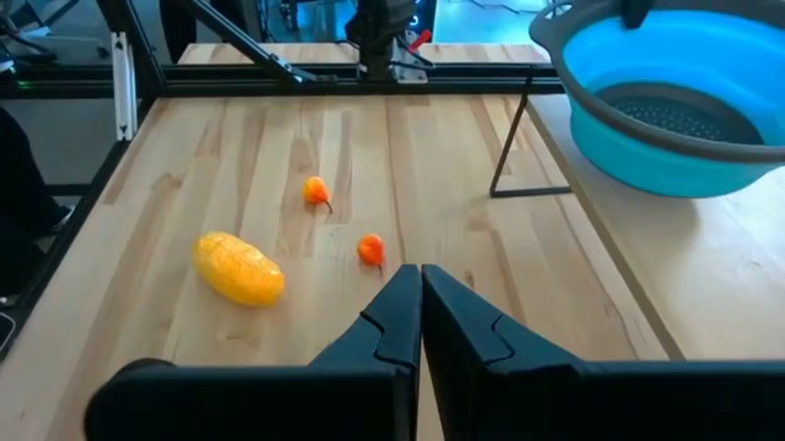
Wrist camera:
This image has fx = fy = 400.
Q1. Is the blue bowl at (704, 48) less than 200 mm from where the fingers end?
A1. no

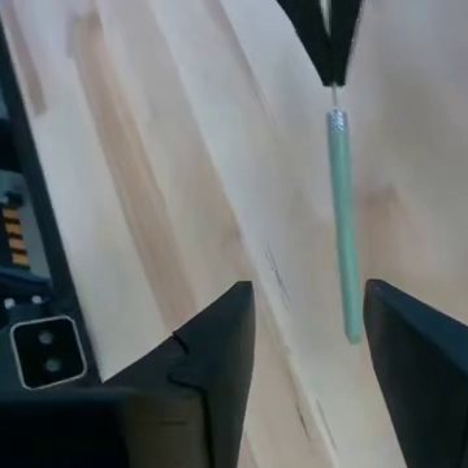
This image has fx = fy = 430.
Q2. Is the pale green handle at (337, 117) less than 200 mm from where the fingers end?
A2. yes

